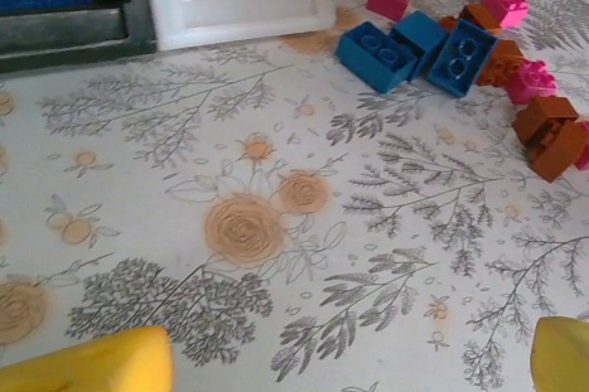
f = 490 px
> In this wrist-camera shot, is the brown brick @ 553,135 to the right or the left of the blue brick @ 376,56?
Right
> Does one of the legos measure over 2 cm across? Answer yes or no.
Yes
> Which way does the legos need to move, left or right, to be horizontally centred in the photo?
Left
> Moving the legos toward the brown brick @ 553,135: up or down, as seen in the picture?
Down
